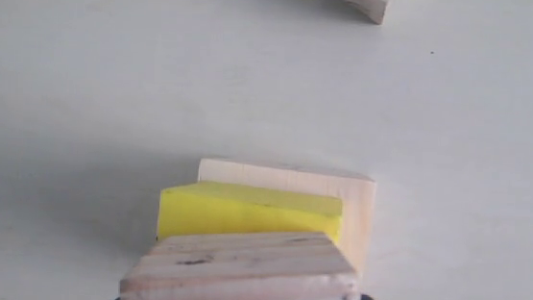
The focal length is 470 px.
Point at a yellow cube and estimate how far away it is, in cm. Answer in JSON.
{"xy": [205, 208], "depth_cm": 15.7}
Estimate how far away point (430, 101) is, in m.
0.27
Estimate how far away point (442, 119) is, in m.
0.26
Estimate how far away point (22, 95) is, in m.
0.32
